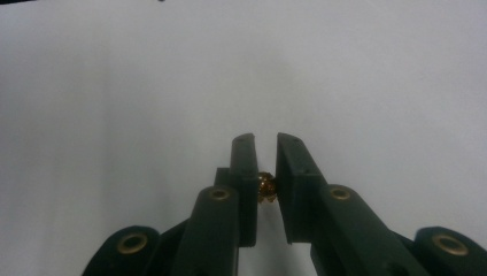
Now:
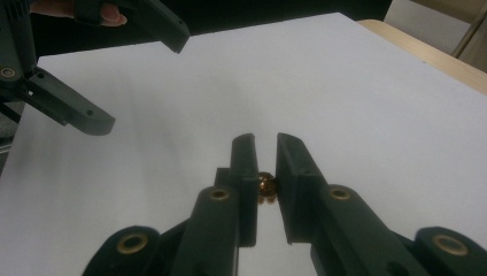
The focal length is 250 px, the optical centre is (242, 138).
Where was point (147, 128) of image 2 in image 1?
[127, 151]
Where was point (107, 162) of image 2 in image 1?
[45, 229]
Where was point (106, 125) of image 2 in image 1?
moved
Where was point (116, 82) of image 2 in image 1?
[88, 56]
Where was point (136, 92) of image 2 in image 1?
[116, 76]
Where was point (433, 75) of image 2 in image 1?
out of view
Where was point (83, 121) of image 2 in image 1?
moved
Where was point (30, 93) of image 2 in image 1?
moved
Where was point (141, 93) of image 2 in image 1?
[125, 78]
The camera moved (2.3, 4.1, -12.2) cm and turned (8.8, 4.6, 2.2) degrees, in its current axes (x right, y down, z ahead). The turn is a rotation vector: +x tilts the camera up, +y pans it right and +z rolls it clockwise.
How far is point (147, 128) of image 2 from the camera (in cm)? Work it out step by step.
Match in image 1: (127, 151)
Lens distortion: small
With the camera's turn undone = (127, 151) rotated by (-8.8, -4.6, -2.2) degrees = (100, 197)
Parallax in y = 197 - 128 = 69 px
Pixels from centre = 197 - 138 = 59 px
Depth = (focal length * move down - pixels from centre * move ahead) / parallax = (250 * 4.1 - 59 * (-12.2)) / 69 = (1025 - (-719.8)) / 69 = 1744.8 / 69 = 25.3 cm
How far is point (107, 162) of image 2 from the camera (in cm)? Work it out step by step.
Match in image 1: (45, 229)
Lens distortion: small
With the camera's turn undone = (45, 229) rotated by (-8.8, -4.6, -2.2) degrees = (-2, 294)
Parallax in y = 294 - 162 = 132 px
Pixels from centre = 294 - 138 = 156 px
Depth = (focal length * move down - pixels from centre * move ahead) / parallax = (250 * 4.1 - 156 * (-12.2)) / 132 = (1025 - (-1903.2)) / 132 = 2928.2 / 132 = 22.2 cm
